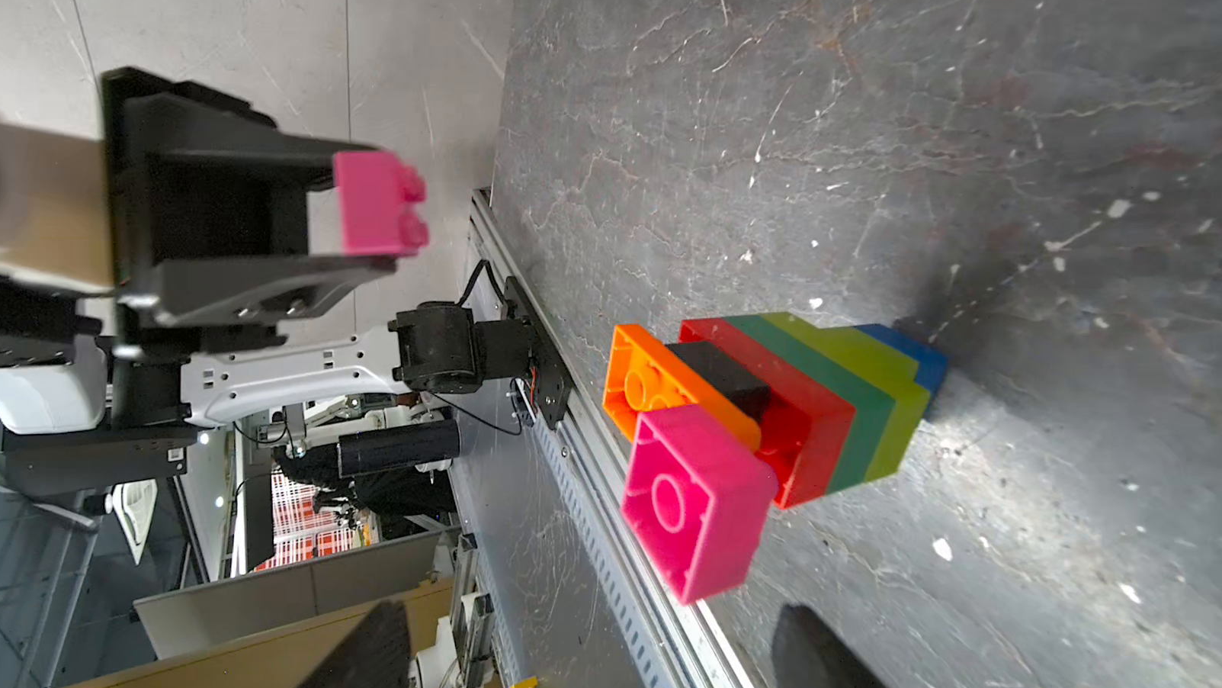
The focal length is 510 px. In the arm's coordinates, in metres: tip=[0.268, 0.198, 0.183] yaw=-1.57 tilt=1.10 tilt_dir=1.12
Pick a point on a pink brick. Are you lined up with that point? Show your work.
Pink brick: pixel (698, 487)
Where the gripper would land, going straight down: (601, 627)
Gap right in the image ≈ -0.017 m, after correcting for the viewing angle (in raw pixels, the point is right of the landing spot)
Gap up in the image ≈ 0.013 m
Image right, in the arm's axes = (cos(yaw), sin(yaw)) = (cos(-1.57), sin(-1.57)) = (0.001, -1.000)
Image up, in the arm's axes = (-sin(yaw), cos(yaw)) = (1.000, 0.001)
Move = gap right · image right + gap up · image up = -0.017 · (0.001, -1.000) + 0.013 · (1.000, 0.001) = (0.013, 0.017) m
Goal = tip + move = (0.268, 0.198) + (0.013, 0.017) = (0.281, 0.215) m
Distance to move = √(0.013² + 0.017²) = 0.021 m
Lined up (within 0.02 m)? 0.021 ≥ 0.02, so no
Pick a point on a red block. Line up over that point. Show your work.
Red block: pixel (805, 419)
Where the gripper would land, going straight down: (601, 627)
Gap right in the image ≈ -0.023 m, after correcting for the viewing angle (in raw pixels, the point is right of the landing spot)
Gap up in the image ≈ 0.023 m
Image right, in the arm's axes = (cos(yaw), sin(yaw)) = (cos(-1.57), sin(-1.57)) = (0.001, -1.000)
Image up, in the arm's axes = (-sin(yaw), cos(yaw)) = (1.000, 0.001)
Move = gap right · image right + gap up · image up = -0.023 · (0.001, -1.000) + 0.023 · (1.000, 0.001) = (0.023, 0.023) m
Goal = tip + move = (0.268, 0.198) + (0.023, 0.023) = (0.291, 0.221) m
Distance to move = √(0.023² + 0.023²) = 0.033 m
Lined up already (within 0.02 m)? 0.033 ≥ 0.02, so no
